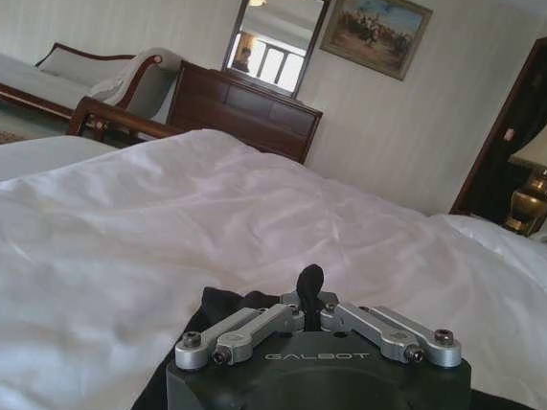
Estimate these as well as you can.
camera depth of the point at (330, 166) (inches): 141
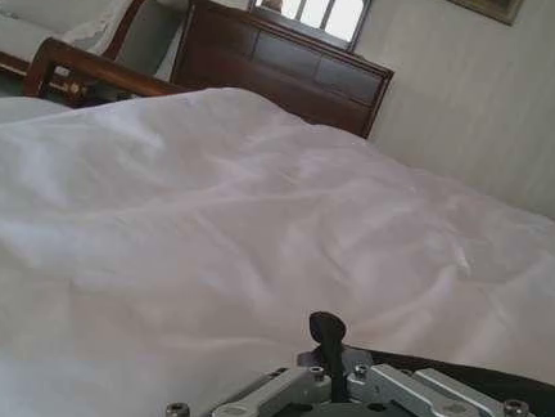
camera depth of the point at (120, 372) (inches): 8
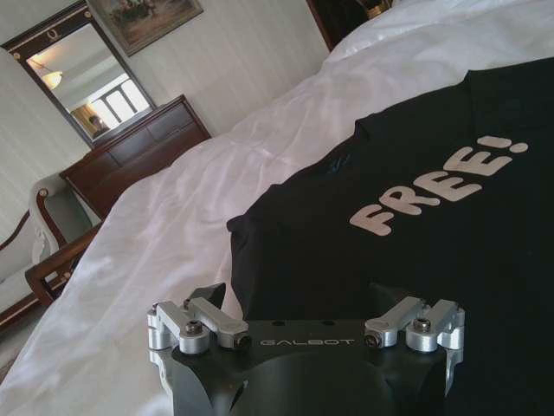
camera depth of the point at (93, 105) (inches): 118
